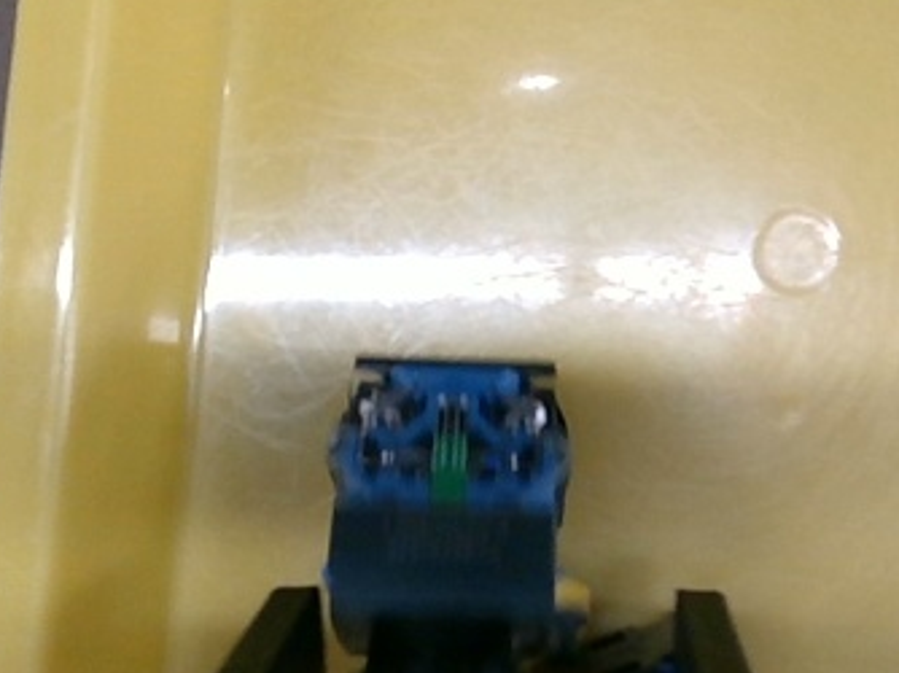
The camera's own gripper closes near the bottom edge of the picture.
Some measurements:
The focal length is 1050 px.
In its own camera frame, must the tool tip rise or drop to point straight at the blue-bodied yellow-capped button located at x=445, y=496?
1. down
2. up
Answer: 2
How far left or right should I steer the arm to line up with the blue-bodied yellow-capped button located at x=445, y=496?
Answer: Left by 0.7 centimetres.
